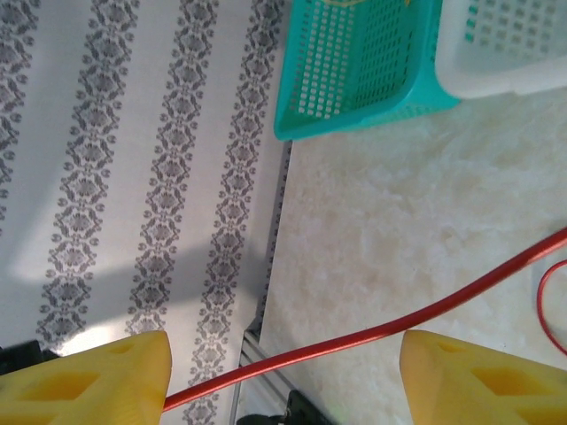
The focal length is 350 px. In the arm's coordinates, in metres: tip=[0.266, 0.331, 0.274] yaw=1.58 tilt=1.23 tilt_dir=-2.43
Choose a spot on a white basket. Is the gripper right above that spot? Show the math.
White basket: pixel (499, 46)
Where the gripper would land: right of the picture
Offset right in the picture ~ -0.011 m
Offset up in the picture ~ 0.212 m
Picture right, in the arm's axes = (cos(yaw), sin(yaw)) = (cos(1.58), sin(1.58)) = (-0.009, 1.000)
Picture up, in the arm's axes = (-sin(yaw), cos(yaw)) = (-1.000, -0.009)
Move = offset right * picture right + offset up * picture up = -0.011 * (-0.009, 1.000) + 0.212 * (-1.000, -0.009) = (-0.212, -0.013) m
Goal = tip + move = (0.266, 0.331) + (-0.212, -0.013) = (0.054, 0.318) m
Length of the move = sqrt((-0.212)**2 + (-0.013)**2) = 0.212 m
Lined up (within 0.02 m)? 0.212 >= 0.02, so no
